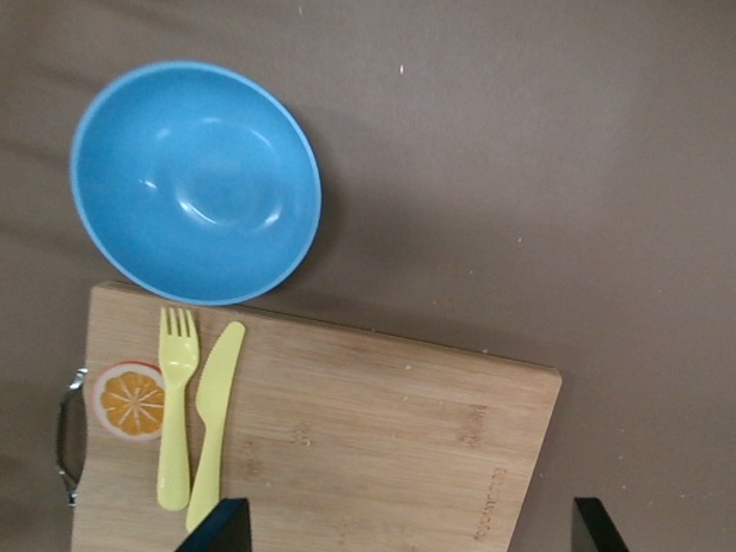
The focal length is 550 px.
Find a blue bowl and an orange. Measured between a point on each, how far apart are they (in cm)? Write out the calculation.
Blue bowl: at (197, 184), depth ≈ 33.5 cm
Orange: at (128, 392), depth ≈ 36.8 cm
Difference in the image plane ≈ 14.8 cm
Depth difference = 36.8 − 33.5 = 3.3 cm
Distance = √(difference in the image plane² + depth difference²) = √(14.8² + 3.3²) = 15.2 cm
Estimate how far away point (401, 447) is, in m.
0.406
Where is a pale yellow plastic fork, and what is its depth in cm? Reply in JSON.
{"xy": [179, 339], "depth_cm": 36.0}
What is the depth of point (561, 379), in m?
0.404
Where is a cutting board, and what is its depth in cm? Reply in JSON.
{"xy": [381, 452], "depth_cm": 40.6}
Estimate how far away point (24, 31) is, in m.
0.314
